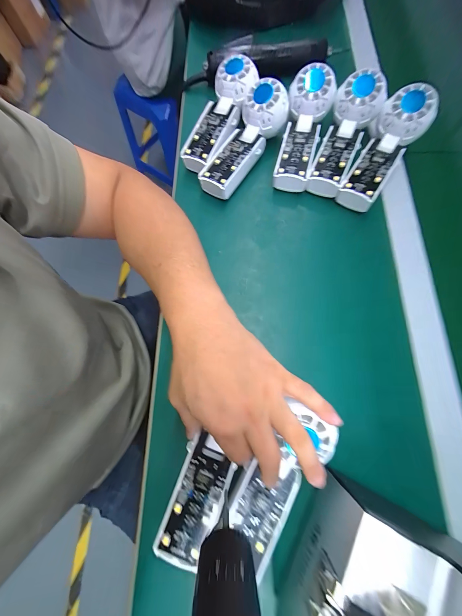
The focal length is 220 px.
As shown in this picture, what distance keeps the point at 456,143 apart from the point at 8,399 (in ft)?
5.537

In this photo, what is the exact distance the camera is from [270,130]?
0.337m

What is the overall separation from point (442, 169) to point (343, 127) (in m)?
1.151

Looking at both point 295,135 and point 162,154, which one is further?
point 162,154

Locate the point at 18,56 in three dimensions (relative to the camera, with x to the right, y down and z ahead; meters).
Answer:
(-1.267, -1.498, 1.330)

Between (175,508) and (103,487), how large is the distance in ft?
0.883

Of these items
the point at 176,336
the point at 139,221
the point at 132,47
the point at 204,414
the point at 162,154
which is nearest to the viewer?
the point at 204,414

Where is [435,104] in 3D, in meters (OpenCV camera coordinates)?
(0.265, -0.264, 0.290)

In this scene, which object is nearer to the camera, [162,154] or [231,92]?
[231,92]

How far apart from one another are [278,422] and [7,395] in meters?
0.217

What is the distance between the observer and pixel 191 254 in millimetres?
212

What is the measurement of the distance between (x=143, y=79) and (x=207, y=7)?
0.465m

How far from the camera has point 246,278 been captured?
0.295 m

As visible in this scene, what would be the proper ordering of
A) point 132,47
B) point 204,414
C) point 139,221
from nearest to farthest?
point 204,414
point 139,221
point 132,47

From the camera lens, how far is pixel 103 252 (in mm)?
762

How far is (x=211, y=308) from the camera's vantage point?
0.618 feet

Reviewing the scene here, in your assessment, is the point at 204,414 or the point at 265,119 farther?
the point at 265,119

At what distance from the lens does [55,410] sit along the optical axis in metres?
0.220

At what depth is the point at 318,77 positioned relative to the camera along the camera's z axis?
321 mm

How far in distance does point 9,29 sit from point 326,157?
6.982 feet

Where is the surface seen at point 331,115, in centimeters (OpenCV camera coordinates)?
(15.1, -29.1, 33.8)

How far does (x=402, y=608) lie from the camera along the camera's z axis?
0.452ft

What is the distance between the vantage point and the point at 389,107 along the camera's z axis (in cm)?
31.2
